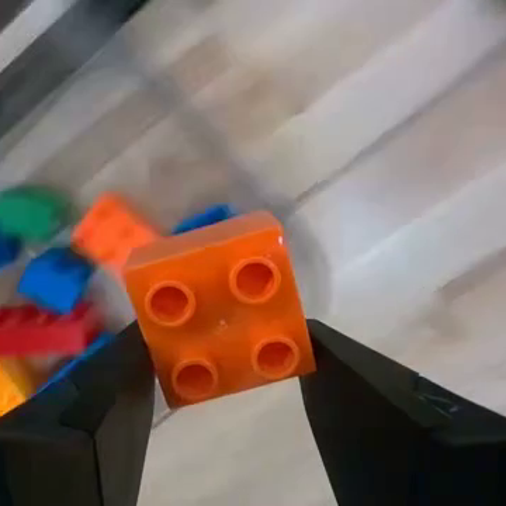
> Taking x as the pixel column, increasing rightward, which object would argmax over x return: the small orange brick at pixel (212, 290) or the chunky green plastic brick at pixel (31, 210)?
The small orange brick.
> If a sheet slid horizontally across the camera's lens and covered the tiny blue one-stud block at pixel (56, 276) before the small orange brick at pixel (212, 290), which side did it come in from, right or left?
Left.
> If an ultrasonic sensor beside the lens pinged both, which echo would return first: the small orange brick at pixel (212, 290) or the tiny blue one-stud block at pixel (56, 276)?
The small orange brick.
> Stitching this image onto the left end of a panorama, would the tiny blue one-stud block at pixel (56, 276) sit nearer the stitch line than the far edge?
No.
